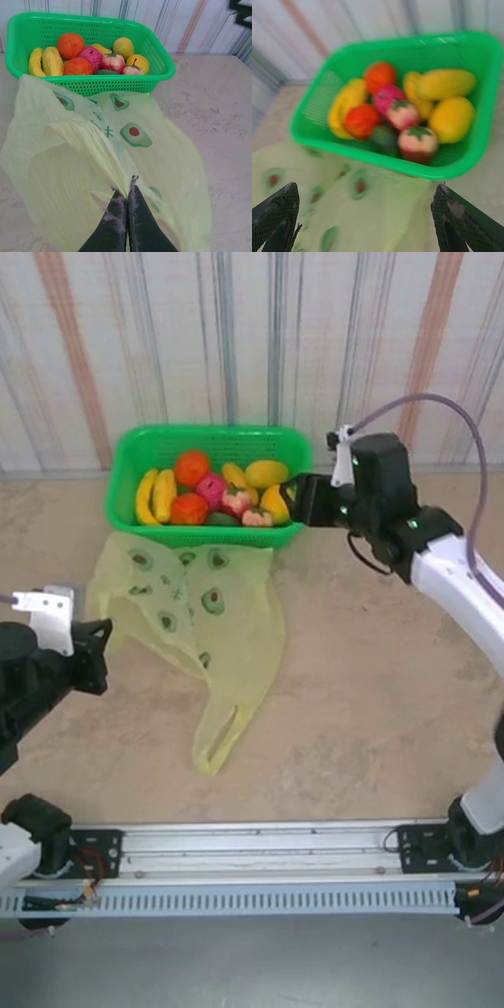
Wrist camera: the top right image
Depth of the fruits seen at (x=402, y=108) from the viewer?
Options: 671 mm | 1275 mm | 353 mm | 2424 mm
353 mm
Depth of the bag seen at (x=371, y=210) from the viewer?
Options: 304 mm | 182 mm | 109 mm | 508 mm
304 mm
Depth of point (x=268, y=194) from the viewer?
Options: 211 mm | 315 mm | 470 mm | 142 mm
315 mm
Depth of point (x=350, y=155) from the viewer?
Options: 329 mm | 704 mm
329 mm
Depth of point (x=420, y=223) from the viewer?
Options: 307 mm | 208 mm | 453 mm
307 mm
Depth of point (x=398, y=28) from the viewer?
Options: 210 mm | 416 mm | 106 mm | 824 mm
416 mm
